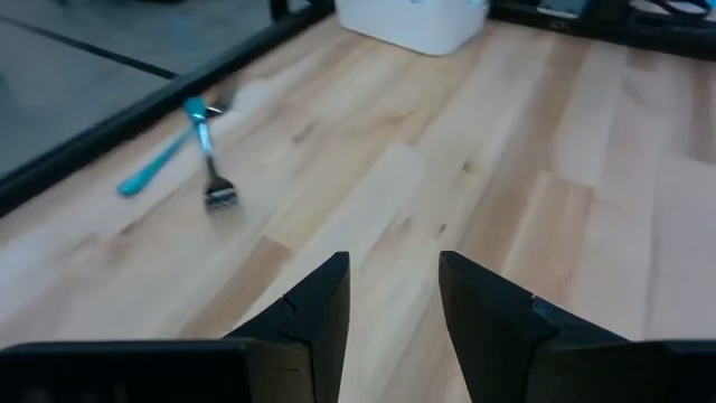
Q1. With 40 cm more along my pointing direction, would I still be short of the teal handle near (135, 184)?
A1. No.

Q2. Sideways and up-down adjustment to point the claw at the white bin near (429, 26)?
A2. 6.9 cm right / 10.9 cm up.

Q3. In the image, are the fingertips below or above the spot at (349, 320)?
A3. Above.

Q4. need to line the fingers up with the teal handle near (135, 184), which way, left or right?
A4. Left.

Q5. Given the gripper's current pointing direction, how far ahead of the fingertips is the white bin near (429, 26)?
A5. 38.1 cm.

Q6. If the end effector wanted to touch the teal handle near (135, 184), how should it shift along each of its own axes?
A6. 20.7 cm left / 3.4 cm down / 20.3 cm forward.

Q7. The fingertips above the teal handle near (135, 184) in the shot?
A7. No.

